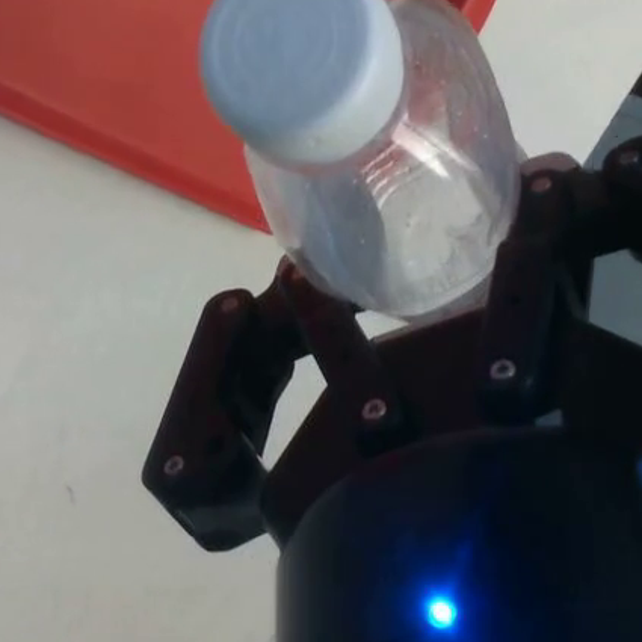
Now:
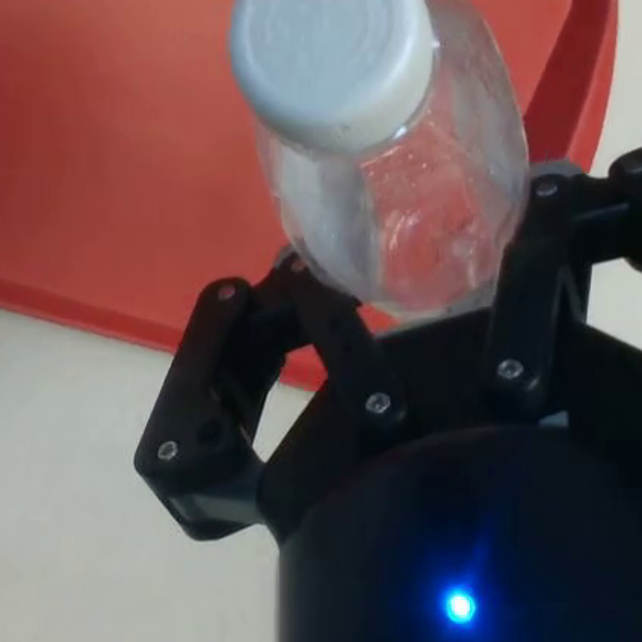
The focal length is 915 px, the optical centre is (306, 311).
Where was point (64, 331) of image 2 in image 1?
out of view
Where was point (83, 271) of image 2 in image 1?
out of view
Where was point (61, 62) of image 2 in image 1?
out of view
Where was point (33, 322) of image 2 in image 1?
out of view
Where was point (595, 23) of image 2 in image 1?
out of view
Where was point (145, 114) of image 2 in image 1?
out of view
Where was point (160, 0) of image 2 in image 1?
out of view
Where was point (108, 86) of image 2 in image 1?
out of view
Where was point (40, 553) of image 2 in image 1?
out of view
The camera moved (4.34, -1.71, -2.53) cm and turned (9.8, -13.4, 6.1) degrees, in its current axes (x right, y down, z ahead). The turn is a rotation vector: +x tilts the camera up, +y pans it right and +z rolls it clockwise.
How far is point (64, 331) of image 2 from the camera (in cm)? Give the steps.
In image 1: out of view, so can't triangulate
Depth by eye ≈ 40.7 cm
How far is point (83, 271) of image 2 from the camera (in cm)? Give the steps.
In image 1: out of view, so can't triangulate
Depth by eye ≈ 40.2 cm
